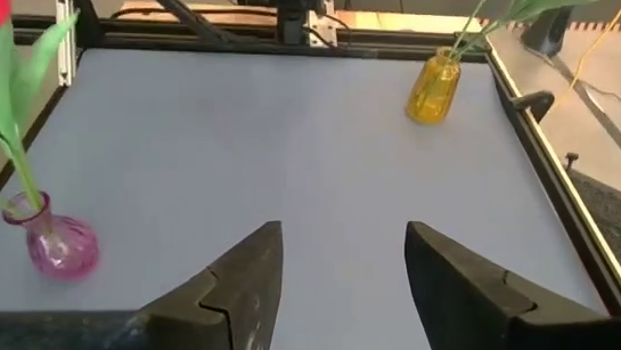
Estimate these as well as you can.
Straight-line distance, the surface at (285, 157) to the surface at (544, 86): 227.2 cm.
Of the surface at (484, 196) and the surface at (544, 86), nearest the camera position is the surface at (484, 196).
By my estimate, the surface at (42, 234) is 34.3 cm from the camera.
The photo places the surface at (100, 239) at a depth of 43.2 cm.
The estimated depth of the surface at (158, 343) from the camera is 3.9 cm.
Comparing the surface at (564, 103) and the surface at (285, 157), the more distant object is the surface at (564, 103).
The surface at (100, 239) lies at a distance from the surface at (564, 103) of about 245.2 cm.
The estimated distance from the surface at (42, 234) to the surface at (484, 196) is 51.9 cm.
